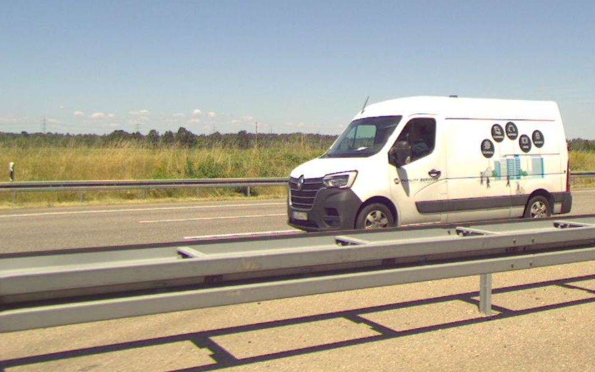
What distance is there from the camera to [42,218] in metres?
14.2

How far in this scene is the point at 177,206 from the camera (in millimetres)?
17397

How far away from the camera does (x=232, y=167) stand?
2542 centimetres

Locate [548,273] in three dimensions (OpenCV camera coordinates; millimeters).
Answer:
(2847, 946, 6896)

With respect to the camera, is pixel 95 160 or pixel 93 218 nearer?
pixel 93 218

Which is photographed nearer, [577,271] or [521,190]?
[577,271]

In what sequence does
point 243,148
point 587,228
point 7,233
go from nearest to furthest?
point 587,228
point 7,233
point 243,148

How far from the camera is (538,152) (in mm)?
11371

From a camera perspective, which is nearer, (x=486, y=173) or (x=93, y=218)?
(x=486, y=173)

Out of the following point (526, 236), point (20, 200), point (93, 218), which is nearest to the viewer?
point (526, 236)

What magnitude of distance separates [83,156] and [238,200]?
8966 mm

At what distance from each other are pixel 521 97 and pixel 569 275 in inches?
214

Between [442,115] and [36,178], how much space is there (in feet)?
46.1

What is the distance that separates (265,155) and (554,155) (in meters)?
18.2

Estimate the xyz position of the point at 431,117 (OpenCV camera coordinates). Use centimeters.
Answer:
(272, -133, 1223)

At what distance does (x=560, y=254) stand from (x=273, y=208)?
36.7 feet

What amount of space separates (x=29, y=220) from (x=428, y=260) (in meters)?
11.3

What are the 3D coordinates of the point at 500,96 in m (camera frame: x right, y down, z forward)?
(3.80, -1.61, 11.17)

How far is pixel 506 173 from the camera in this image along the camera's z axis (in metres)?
11.0

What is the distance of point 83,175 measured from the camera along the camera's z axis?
23811mm

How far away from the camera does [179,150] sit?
2778 cm

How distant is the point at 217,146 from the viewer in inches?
1121

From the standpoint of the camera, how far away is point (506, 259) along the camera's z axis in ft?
16.5
